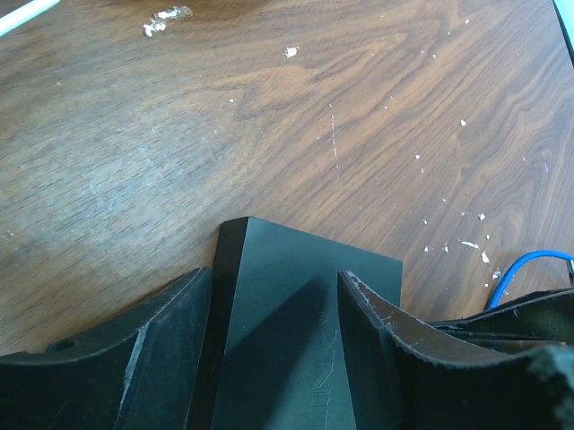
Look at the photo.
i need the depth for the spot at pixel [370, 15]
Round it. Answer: Estimated at 10 inches.
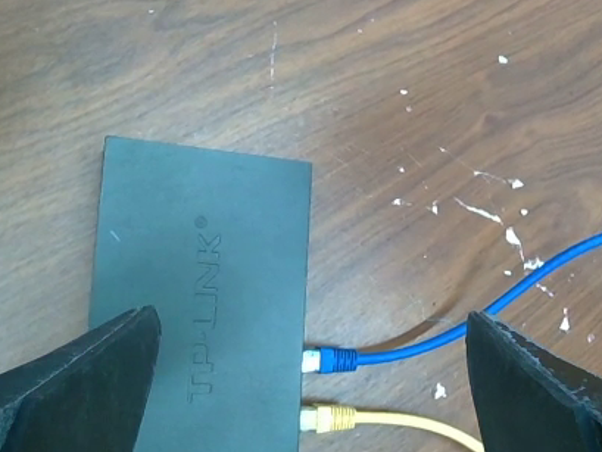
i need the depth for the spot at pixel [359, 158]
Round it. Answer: Estimated at 13 inches.
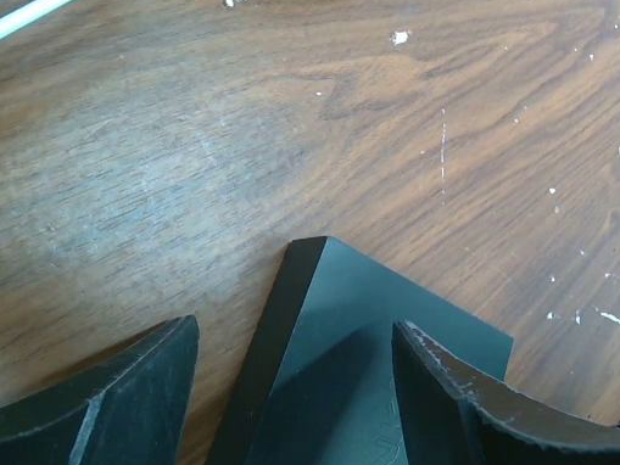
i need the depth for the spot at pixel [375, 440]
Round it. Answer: Estimated at 6 inches.
